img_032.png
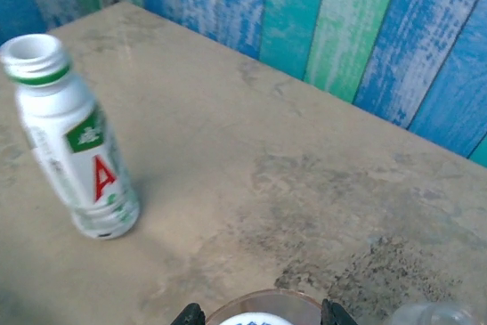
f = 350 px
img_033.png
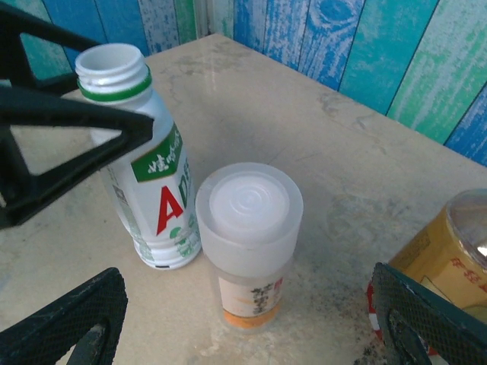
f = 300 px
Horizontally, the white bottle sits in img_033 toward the left.
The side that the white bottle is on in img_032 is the left.
